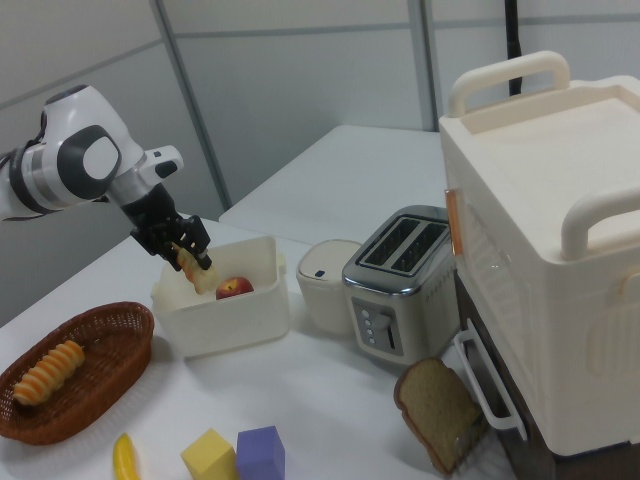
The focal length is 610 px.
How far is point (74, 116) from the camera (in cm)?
84.2
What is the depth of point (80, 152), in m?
0.811
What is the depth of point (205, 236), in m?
1.012
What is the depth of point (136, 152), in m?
0.925
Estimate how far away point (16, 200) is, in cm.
84.2
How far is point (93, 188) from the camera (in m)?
0.829
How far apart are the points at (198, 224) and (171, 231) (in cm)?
4.8
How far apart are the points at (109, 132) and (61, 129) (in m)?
0.071
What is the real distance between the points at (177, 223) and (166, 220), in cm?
1.8
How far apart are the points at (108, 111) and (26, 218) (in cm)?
19.6
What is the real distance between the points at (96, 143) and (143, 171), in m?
0.105
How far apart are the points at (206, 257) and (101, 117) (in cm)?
29.1
